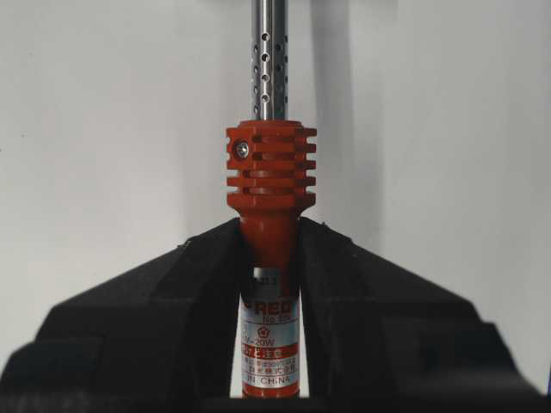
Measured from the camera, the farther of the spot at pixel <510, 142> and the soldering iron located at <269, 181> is the spot at pixel <510, 142>.
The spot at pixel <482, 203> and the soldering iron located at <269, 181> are 10.2 cm apart.
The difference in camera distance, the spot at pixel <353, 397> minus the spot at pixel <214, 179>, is -12.9 cm.
